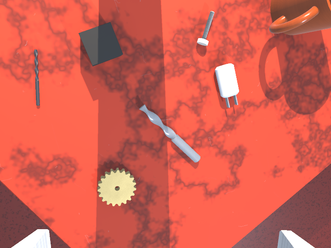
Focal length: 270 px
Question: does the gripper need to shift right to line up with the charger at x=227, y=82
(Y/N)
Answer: Y

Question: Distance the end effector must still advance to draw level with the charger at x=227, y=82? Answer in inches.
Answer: 10.2

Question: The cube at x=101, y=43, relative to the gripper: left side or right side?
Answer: left

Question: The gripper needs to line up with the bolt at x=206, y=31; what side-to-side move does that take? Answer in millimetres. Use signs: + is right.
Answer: +54

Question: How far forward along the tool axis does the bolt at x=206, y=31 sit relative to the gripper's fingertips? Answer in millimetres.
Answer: 264

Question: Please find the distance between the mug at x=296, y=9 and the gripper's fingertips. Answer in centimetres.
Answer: 32.8

